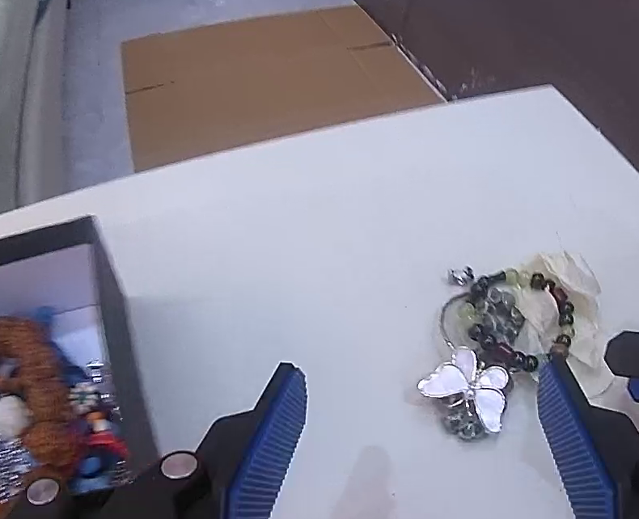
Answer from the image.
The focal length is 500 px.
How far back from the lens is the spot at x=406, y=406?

The range from the camera to the spot at x=406, y=406 is 210mm.

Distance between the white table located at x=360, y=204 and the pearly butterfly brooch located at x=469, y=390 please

The white table located at x=360, y=204 and the pearly butterfly brooch located at x=469, y=390 are 121mm apart.

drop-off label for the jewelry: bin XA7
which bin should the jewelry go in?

bin XA7

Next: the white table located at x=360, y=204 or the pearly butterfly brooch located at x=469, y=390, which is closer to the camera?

Between the pearly butterfly brooch located at x=469, y=390 and the white table located at x=360, y=204, the nearer to the camera turns out to be the pearly butterfly brooch.

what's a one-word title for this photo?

trinkets

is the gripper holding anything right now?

no, its fingers are open and it doesn't seem to be holding anything.

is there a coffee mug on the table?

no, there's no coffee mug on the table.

